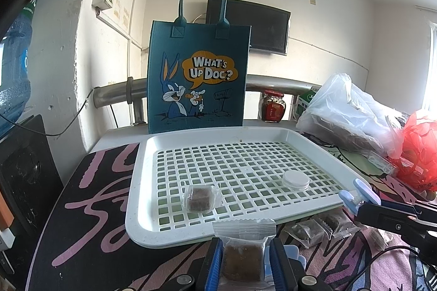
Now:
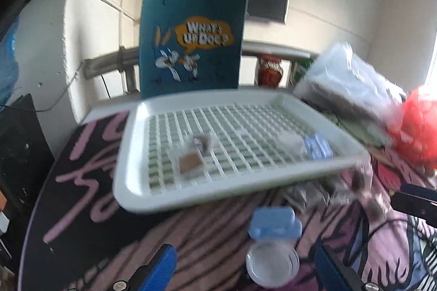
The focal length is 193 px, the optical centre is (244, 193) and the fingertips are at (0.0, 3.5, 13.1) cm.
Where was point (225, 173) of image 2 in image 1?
[232, 210]
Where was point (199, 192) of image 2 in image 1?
[207, 229]
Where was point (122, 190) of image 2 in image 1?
[132, 224]
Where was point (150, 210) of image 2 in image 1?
[160, 245]
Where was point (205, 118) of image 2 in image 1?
[211, 155]
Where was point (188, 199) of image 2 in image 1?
[196, 236]
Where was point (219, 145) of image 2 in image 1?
[225, 183]
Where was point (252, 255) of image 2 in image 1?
[259, 290]
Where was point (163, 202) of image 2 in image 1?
[173, 238]
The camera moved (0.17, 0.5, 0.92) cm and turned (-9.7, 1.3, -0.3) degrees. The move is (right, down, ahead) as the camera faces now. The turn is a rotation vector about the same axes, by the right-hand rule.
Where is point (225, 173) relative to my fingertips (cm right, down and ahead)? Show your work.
In image 1: (232, 210)
Lens distortion: small
With the camera's turn undone = (232, 210) rotated by (9.7, -1.3, 0.3) degrees = (228, 177)
Parallax in y = 177 - 173 = 4 px, too small to triangulate
Estimated depth: about 20.2 cm
Right of the camera = (x - centre x) * depth / focal length = (225 - 244) * 20.2 / 193 = -2.0 cm
Down from the camera = (y - centre y) * depth / focal length = (173 - 193) * 20.2 / 193 = -2.1 cm
From the fingertips = (right, down, depth) - fingertips = (-2.0, -2.1, 20.2) - (0.0, 3.5, 13.1) = (-2.0, -5.6, 7.1) cm
Between the fingers? no
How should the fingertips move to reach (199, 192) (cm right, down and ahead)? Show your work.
In image 1: (207, 229)
Lens distortion: small
With the camera's turn undone = (207, 229) rotated by (9.7, -1.3, 0.3) degrees = (203, 196)
Parallax in x = 203 - 199 = 4 px, too small to triangulate
Estimated depth: about 14.4 cm
Right of the camera = (x - centre x) * depth / focal length = (199 - 244) * 14.4 / 193 = -3.4 cm
Down from the camera = (y - centre y) * depth / focal length = (192 - 193) * 14.4 / 193 = -0.1 cm
From the fingertips = (right, down, depth) - fingertips = (-3.4, -0.1, 14.4) - (0.0, 3.5, 13.1) = (-3.4, -3.6, 1.3) cm
Between the fingers? no
